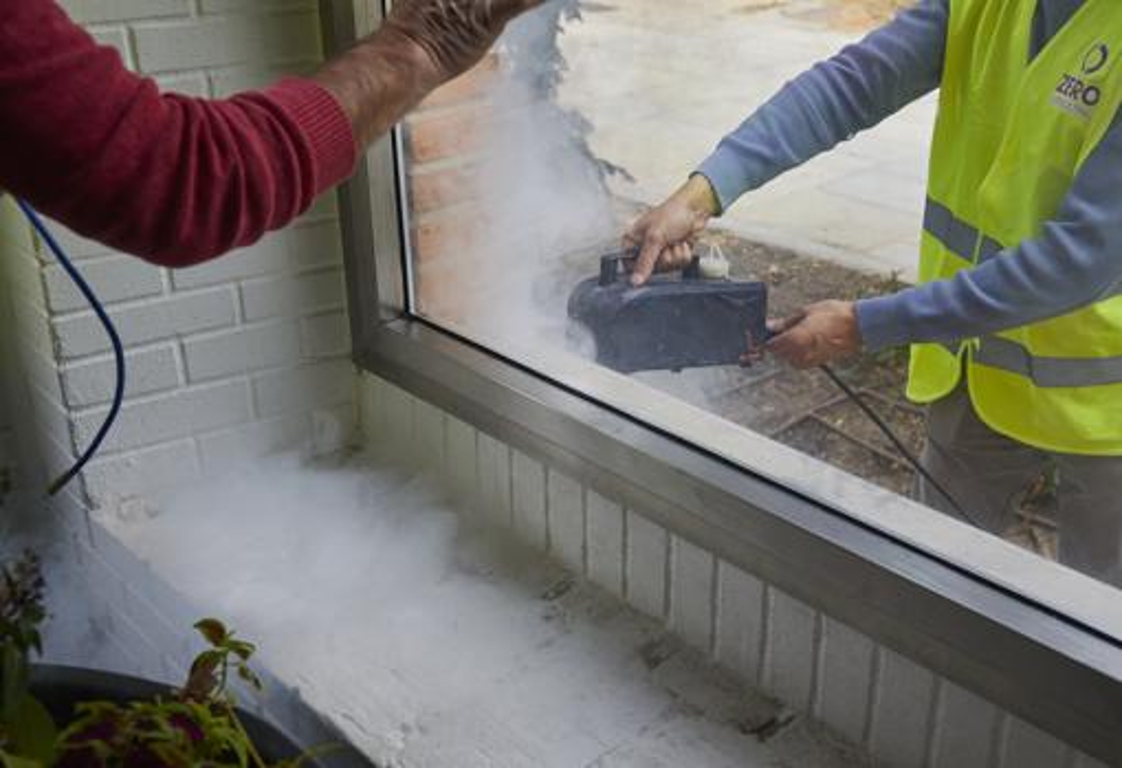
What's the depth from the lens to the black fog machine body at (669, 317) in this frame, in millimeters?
2798
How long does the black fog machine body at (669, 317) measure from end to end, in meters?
0.290
